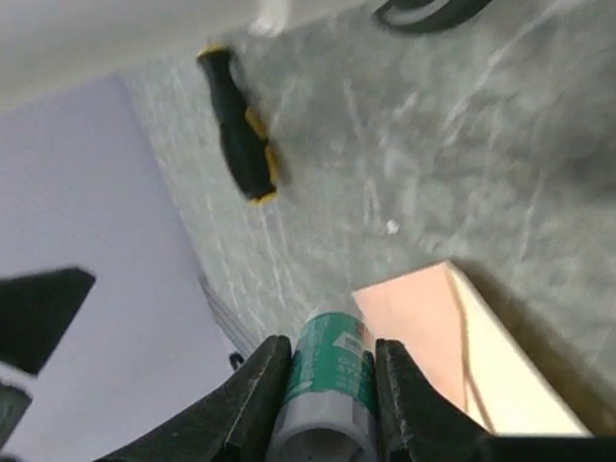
### Next, the distance between point (48, 322) and the glue stick seen at (323, 410). I need it in metres.
0.263m

### Distance of the glue stick seen at (323, 410) from camera < 0.05m? (Y/N)
N

### Which is the closer of the two, point (174, 429) or point (296, 367)?
Point (174, 429)

### how far away is point (0, 316) from the camera in this shot
I need it in metres.
0.329m

### What's the additional depth of point (48, 322) compared with point (603, 175) in metres?
0.187m

